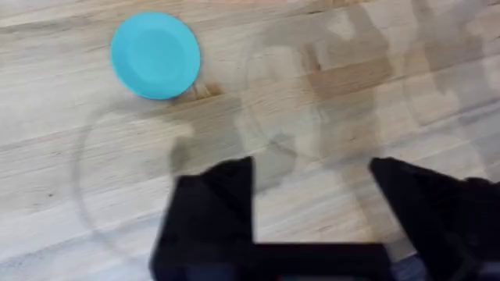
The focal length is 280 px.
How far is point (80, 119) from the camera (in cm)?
36.9
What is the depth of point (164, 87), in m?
0.39
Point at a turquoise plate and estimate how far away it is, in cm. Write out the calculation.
Pixel: (155, 49)
Opposite edges: (111, 55), (199, 55)
Size in pixels = 199 − 111 = 88 px
True size ≈ 11.3 cm
Distance = focal length × true size ÷ size in pixels = 280 × 11.3 ÷ 88 = 36.0 cm
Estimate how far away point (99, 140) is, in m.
0.38
